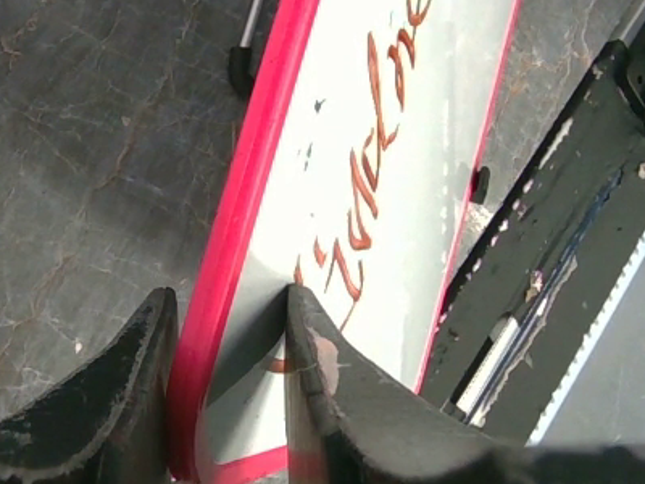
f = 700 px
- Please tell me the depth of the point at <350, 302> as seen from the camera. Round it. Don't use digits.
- twenty centimetres
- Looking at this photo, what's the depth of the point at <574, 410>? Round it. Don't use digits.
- fifty-one centimetres
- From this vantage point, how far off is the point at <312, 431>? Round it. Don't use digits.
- nine centimetres
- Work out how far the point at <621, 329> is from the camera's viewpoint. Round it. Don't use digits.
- fifty-three centimetres
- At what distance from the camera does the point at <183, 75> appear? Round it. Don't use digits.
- thirty-three centimetres
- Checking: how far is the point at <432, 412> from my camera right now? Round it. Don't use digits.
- nine centimetres
